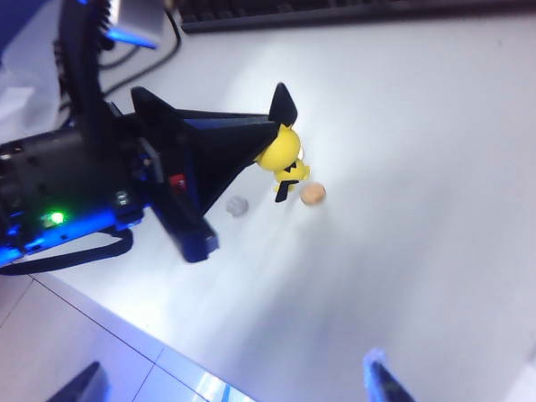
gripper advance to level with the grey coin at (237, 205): 9in.
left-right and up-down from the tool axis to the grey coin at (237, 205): Left by 1in, down by 4in.
